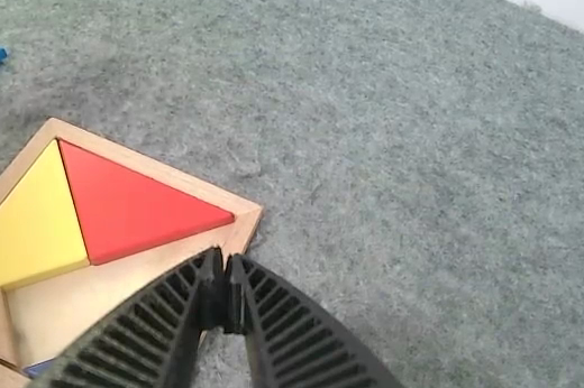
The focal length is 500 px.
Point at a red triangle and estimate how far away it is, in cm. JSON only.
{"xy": [130, 213], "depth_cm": 24.0}
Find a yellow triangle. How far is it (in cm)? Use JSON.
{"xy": [30, 241], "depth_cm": 22.8}
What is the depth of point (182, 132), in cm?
27.7
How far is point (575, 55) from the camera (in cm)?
34.3
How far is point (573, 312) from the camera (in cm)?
25.0
